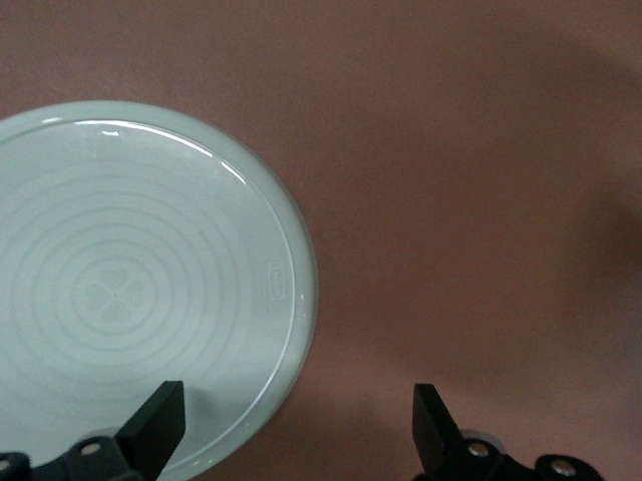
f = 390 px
Check the distance from my fingertips to the green plate at pixel (131, 291).
8.8 centimeters
